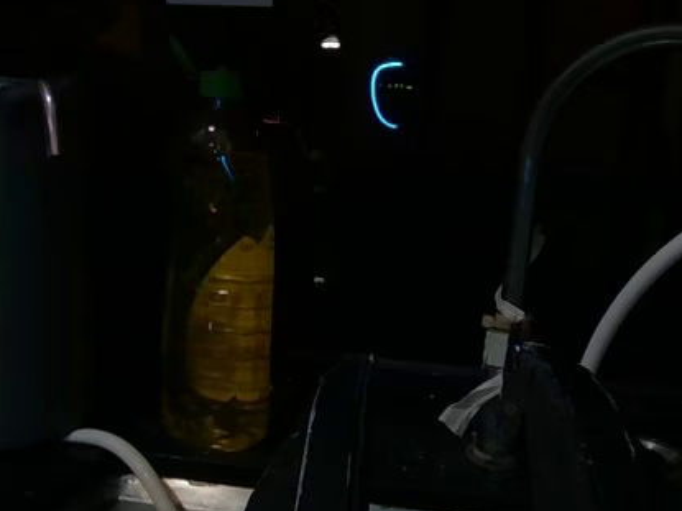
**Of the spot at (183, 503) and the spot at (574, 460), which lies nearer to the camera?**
The spot at (574, 460).

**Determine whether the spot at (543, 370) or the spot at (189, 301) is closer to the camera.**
The spot at (543, 370).

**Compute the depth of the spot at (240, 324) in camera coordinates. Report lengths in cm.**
Approx. 45.6 centimeters.

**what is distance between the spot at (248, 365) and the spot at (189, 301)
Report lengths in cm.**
Approx. 6.1 centimeters.

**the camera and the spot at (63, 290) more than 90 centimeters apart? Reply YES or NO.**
NO.

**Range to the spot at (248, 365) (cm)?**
Approx. 45.8 centimeters.

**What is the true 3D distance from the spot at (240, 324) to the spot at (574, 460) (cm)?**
Approx. 39.3 centimeters.

